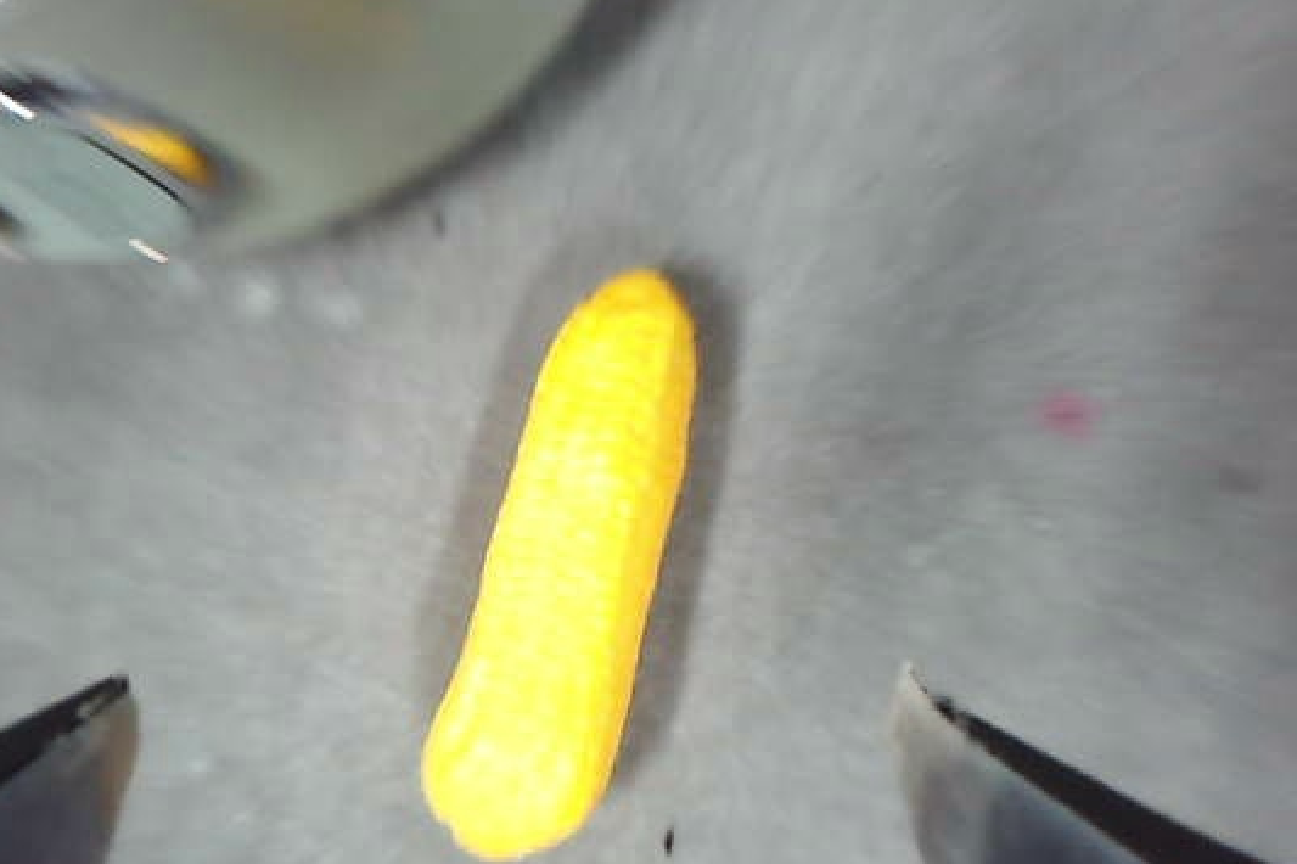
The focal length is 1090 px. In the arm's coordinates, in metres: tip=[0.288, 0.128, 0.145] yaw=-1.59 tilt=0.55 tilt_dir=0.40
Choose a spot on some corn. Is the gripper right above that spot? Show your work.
Corn: at (568, 560)
Where the gripper would land: (670, 675)
Offset right in the picture ≈ -0.018 m
Offset up in the picture ≈ 0.026 m
Picture right, in the arm's axes = (cos(yaw), sin(yaw)) = (cos(-1.59), sin(-1.59)) = (-0.019, -1.000)
Picture up, in the arm's axes = (-sin(yaw), cos(yaw)) = (1.000, -0.019)
Move = offset right × picture right + offset up × picture up = -0.018 × (-0.019, -1.000) + 0.026 × (1.000, -0.019) = (0.026, 0.018) m
New position = tip + move = (0.288, 0.128) + (0.026, 0.018) = (0.314, 0.146) m
Length of the move = √(0.026² + 0.018²) = 0.032 m
Lined up (within 0.02 m)? 0.032 ≥ 0.02, so no
